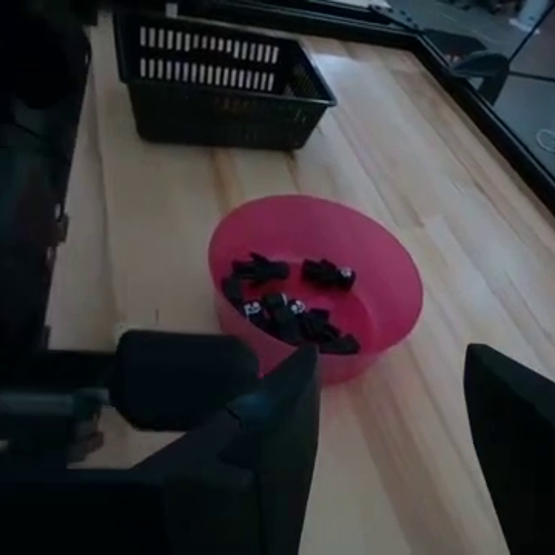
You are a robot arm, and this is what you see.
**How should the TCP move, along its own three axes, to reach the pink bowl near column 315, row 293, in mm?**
left: 29 millimeters, then down: 65 millimeters, then forward: 198 millimeters

